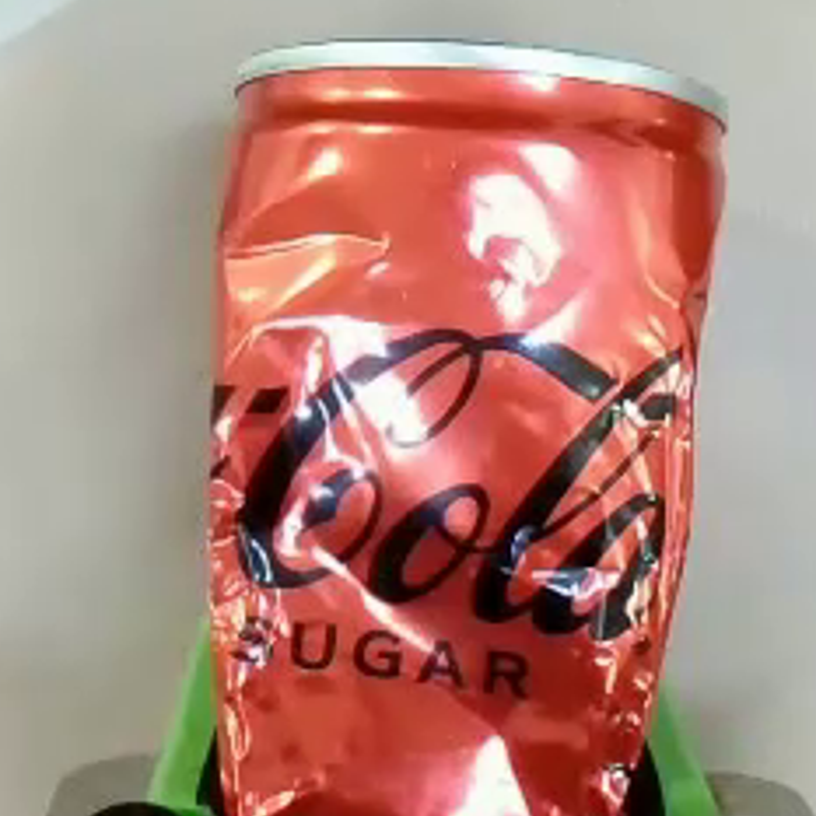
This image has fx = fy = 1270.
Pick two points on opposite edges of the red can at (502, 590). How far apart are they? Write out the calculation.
True size ~ 4.4 cm
Endpoints: (211, 560), (670, 608)
Size in the image = sqrt((670 - 211)**2 + (608 - 560)**2) = 462 px
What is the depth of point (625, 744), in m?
0.114
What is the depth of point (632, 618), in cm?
11.4
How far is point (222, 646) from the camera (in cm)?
11.8
